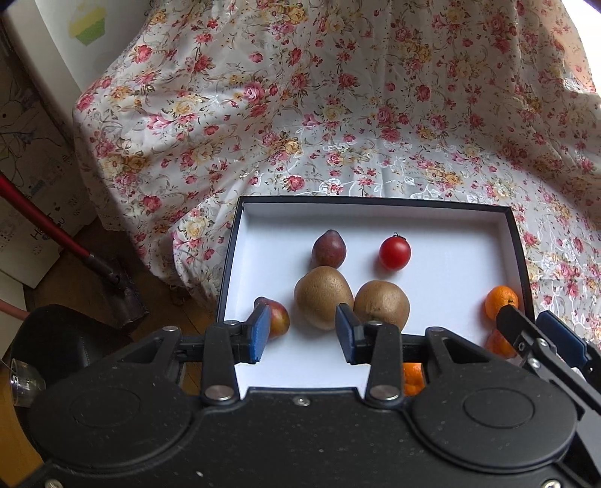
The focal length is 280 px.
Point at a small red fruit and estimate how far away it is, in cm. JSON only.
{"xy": [278, 318], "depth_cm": 25.4}
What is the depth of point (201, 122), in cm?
27.8
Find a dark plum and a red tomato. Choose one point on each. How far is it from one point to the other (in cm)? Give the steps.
Dark plum: pixel (329, 250), depth ~ 27.8 cm
Red tomato: pixel (394, 254), depth ~ 27.1 cm
Gap across the image ~ 6.6 cm
Depth gap = 27.8 - 27.1 = 0.7 cm
Straight-line distance = sqrt(gap across the image**2 + depth gap**2) = sqrt(6.6**2 + 0.7**2) = 6.6 cm
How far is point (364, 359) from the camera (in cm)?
9.8
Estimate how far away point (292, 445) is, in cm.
4.5
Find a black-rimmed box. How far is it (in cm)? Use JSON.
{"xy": [376, 202], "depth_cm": 28.9}
